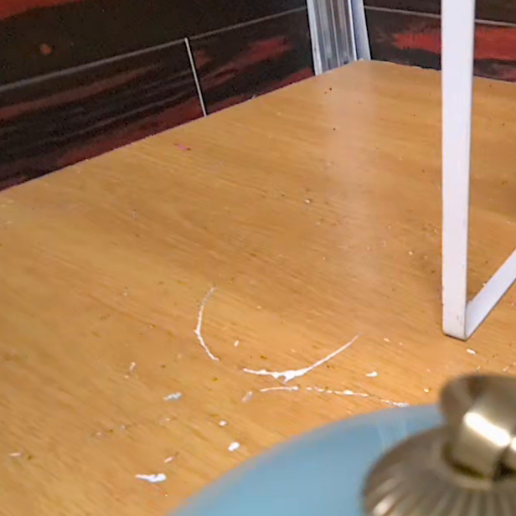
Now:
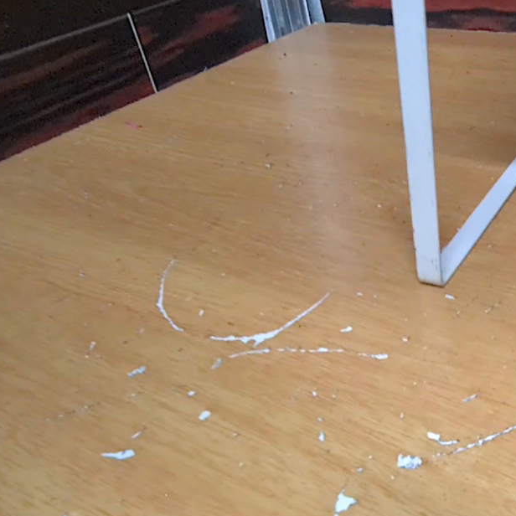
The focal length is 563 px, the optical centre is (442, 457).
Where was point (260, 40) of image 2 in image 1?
[308, 71]
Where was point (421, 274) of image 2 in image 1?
[446, 326]
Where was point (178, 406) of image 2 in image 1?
[209, 435]
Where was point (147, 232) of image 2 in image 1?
[189, 257]
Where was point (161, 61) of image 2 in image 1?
[212, 84]
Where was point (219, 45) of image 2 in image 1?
[269, 72]
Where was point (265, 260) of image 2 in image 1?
[299, 297]
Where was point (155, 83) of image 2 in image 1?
[205, 105]
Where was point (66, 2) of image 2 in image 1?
[129, 25]
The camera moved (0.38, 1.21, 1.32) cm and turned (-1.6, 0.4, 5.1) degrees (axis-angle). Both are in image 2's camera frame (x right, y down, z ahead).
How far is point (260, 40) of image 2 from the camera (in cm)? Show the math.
In image 1: (308, 71)
Lens distortion: small, but non-square pixels can throw off triangulation
Depth ≈ 63.2 cm
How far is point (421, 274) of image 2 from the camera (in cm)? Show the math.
In image 1: (446, 326)
Lens distortion: small, but non-square pixels can throw off triangulation
Depth ≈ 25.8 cm
